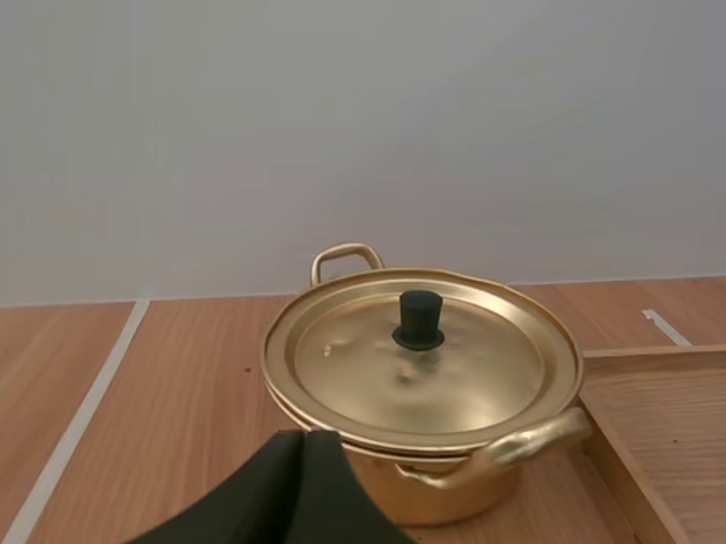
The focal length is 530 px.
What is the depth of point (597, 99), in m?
0.417
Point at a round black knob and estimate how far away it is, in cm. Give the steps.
Location: (417, 334)
Endpoints: (418, 290), (418, 350)
Apparent span = 350 - 290 = 60 px
Physical span ≈ 3.1 cm
Distance = focal length × physical span / apparent span = 530 × 3.1 / 60 = 27.4 cm
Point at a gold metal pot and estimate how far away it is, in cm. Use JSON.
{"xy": [444, 377], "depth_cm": 25.8}
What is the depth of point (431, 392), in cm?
25.0
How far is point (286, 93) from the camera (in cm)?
39.8
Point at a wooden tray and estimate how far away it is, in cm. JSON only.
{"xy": [687, 444], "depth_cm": 30.8}
